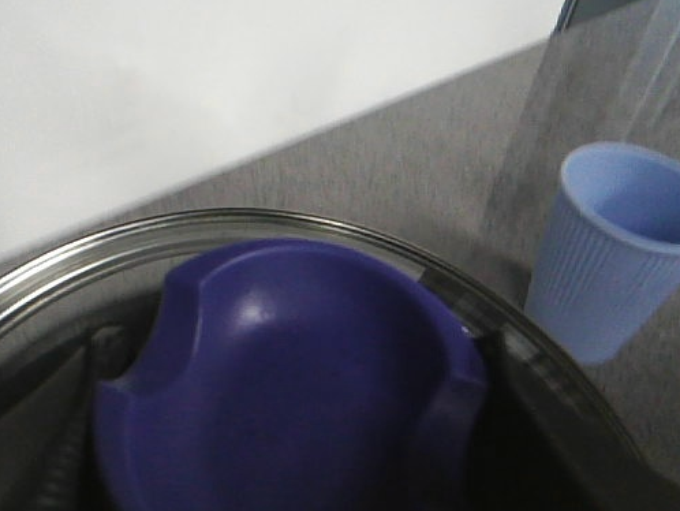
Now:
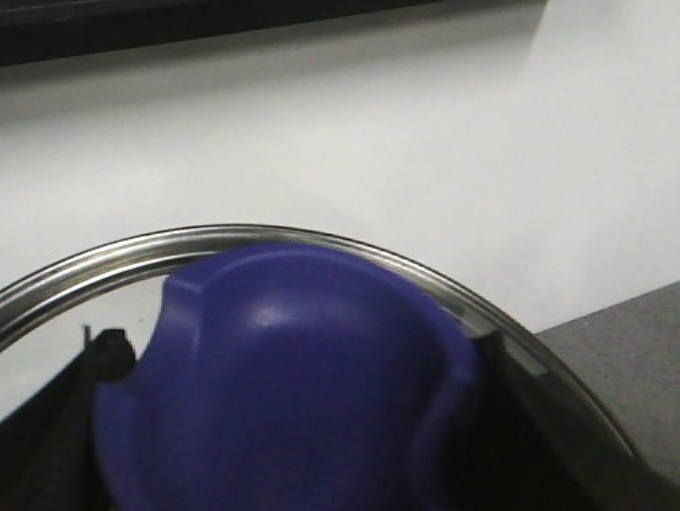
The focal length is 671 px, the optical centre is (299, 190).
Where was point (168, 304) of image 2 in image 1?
moved
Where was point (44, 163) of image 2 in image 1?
out of view
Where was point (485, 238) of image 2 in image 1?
[218, 36]
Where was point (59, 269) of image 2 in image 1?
moved
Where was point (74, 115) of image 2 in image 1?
out of view
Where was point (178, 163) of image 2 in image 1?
out of view
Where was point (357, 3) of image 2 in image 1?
out of view
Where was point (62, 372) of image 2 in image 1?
on the gripper
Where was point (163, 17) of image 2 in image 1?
out of view
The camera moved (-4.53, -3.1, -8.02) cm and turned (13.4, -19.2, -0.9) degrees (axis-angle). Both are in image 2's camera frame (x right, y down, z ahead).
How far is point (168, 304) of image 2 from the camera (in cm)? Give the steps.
In image 1: it moved, so can't triangulate
Depth ≈ 11.1 cm
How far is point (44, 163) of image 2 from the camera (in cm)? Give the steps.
In image 1: out of view, so can't triangulate
Depth ≈ 34.7 cm
